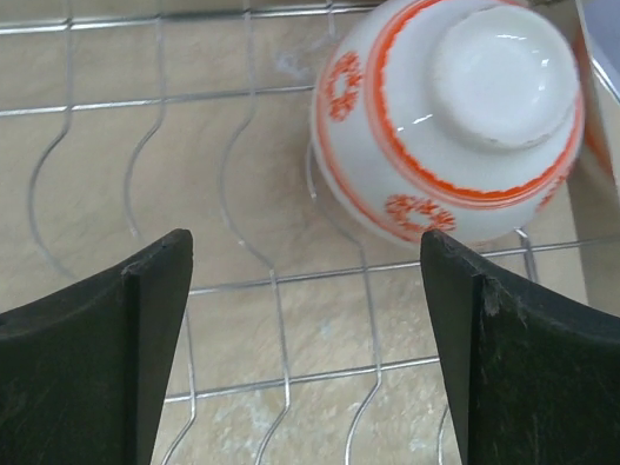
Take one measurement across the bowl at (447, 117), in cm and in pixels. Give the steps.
Real span: about 10.4 cm
Opposite edges: (311, 121), (583, 109)
Apparent span = sqrt((583 - 311)^2 + (121 - 109)^2) = 272 px
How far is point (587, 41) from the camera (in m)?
0.190
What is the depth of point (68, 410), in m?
0.074
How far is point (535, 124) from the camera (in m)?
0.147
